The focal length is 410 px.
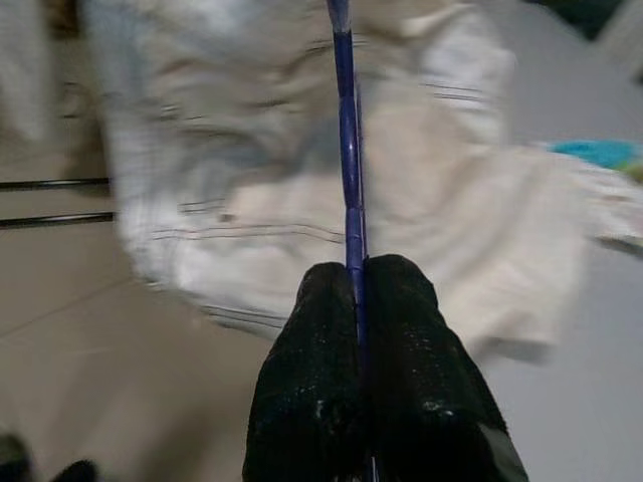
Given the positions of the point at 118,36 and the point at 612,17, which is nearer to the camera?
the point at 118,36

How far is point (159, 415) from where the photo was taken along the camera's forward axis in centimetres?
87.9

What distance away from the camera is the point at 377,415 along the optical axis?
0.061 meters

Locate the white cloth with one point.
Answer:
(252, 171)

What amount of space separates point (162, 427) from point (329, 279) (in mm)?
948

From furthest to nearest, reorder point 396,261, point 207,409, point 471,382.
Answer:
point 207,409 > point 396,261 > point 471,382

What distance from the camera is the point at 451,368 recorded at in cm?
6.0

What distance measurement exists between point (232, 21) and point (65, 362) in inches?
37.28

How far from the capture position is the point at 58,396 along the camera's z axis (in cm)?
86.9

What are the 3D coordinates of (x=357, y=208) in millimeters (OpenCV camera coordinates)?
(10, -8, 104)

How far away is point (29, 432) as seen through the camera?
835 millimetres

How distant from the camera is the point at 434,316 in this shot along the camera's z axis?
0.233 ft

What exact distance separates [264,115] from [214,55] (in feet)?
0.162

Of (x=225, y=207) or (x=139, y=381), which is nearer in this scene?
(x=225, y=207)

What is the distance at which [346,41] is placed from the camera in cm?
11.5

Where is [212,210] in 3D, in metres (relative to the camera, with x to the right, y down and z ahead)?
(-0.072, -0.019, 0.269)

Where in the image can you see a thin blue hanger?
(347, 181)

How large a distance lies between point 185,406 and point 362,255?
0.932 metres

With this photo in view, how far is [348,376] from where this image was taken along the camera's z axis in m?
0.061
